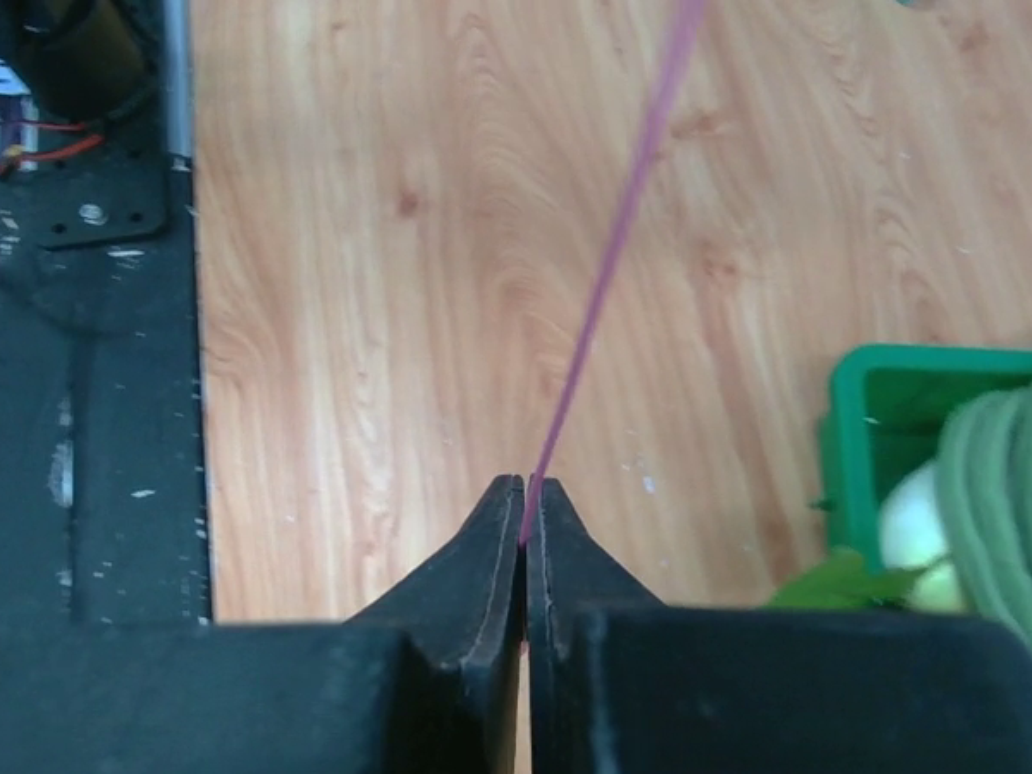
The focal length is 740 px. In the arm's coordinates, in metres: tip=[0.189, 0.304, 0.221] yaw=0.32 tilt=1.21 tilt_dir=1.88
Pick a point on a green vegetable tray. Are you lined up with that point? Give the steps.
Green vegetable tray: at (898, 382)
Spot straight below the gripper: (499, 591)
Gap right in the picture ≈ 0.174 m
Gap up in the picture ≈ 0.084 m
Picture right, in the arm's axes = (cos(yaw), sin(yaw)) = (cos(0.32), sin(0.32)) = (0.949, 0.315)
Picture up, in the arm's axes = (-sin(yaw), cos(yaw)) = (-0.315, 0.949)
Move = gap right × picture right + gap up × picture up = 0.174 × (0.949, 0.315) + 0.084 × (-0.315, 0.949) = (0.139, 0.135) m
New position = tip + move = (0.189, 0.304) + (0.139, 0.135) = (0.328, 0.439) m
Length of the move = √(0.139² + 0.135²) = 0.194 m
Lined up (within 0.02 m)? 0.194 ≥ 0.02, so no
